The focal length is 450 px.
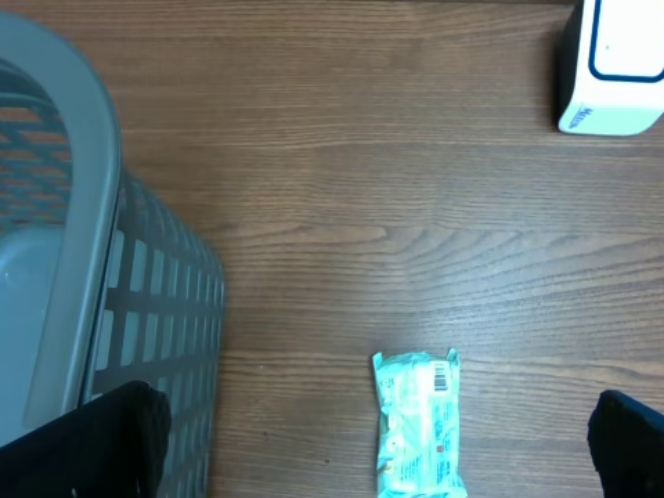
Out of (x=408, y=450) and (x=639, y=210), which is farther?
(x=639, y=210)

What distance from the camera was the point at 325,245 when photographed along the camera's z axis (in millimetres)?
440

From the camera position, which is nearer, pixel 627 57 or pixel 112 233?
pixel 112 233

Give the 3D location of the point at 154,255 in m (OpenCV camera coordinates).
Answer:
(-0.094, 0.003, 0.249)

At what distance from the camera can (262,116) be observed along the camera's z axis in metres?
0.47

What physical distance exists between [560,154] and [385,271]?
21.3 cm

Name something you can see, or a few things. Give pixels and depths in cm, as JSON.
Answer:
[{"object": "grey basket", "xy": [14, 208], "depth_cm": 39.5}]

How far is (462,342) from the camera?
1.341 ft

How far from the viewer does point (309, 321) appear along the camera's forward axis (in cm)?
42.8

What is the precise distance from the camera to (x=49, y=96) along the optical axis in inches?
6.82

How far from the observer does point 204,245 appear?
36.6 centimetres

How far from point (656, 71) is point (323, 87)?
0.31 metres

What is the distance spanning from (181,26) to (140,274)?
37.8 centimetres

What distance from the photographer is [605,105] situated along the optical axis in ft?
1.25

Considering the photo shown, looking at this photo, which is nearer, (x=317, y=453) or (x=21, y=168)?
(x=21, y=168)

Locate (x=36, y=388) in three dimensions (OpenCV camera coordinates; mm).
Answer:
(-96, 46, 156)

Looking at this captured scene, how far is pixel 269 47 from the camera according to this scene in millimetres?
487

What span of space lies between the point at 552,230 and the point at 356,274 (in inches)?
7.70
